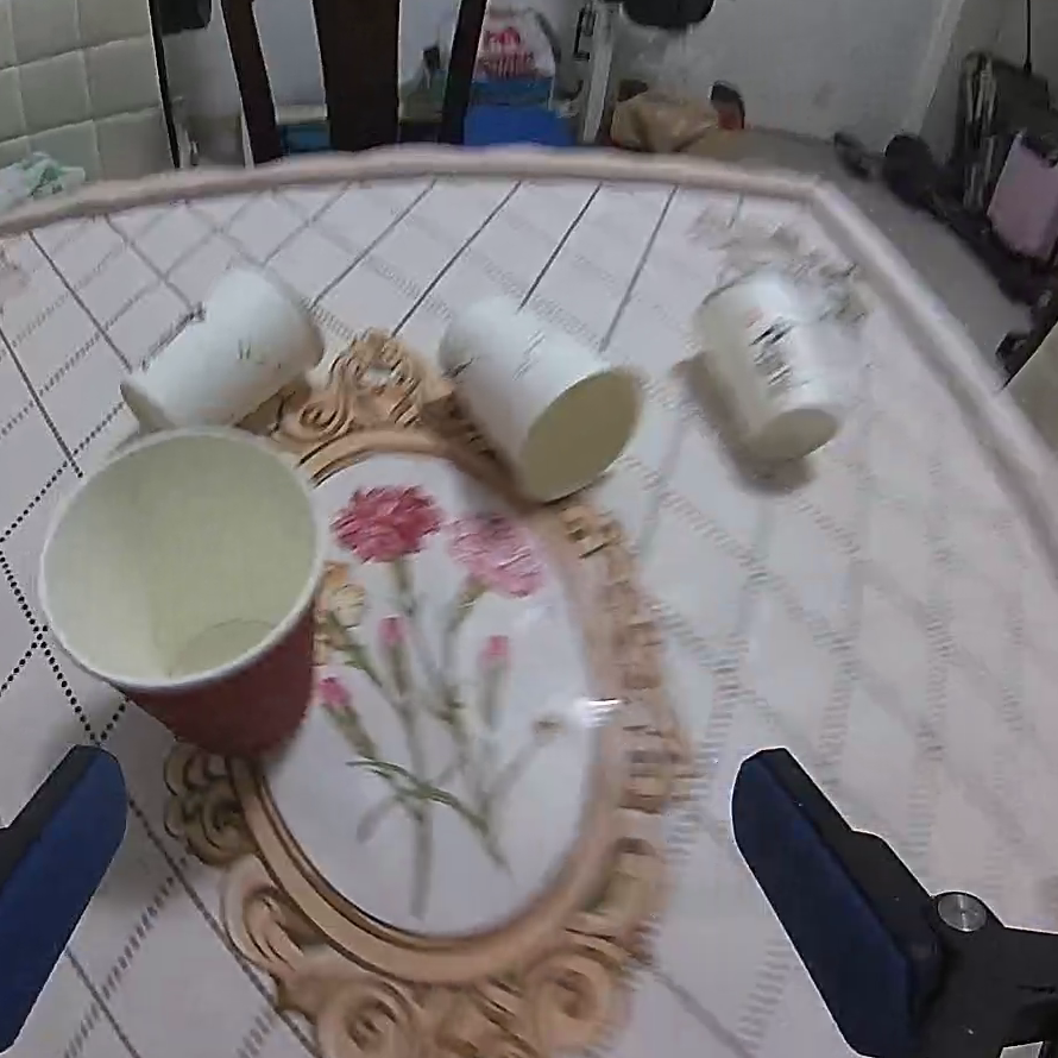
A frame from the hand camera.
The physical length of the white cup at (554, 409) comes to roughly 4.1 inches.
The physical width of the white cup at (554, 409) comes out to 2.5 inches.
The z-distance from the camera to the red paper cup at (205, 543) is 9.7 inches.
